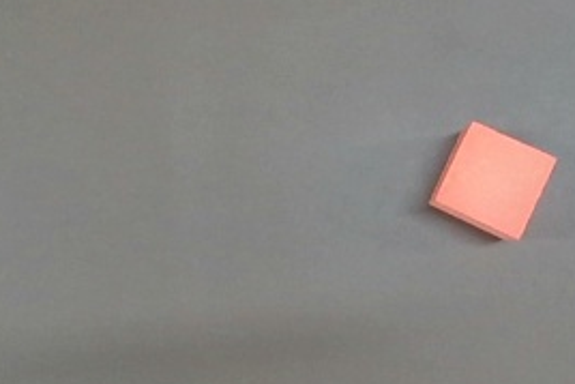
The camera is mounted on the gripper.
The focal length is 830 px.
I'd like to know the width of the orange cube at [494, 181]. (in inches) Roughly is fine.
3 inches
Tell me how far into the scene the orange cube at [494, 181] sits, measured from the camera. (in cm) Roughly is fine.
55 centimetres
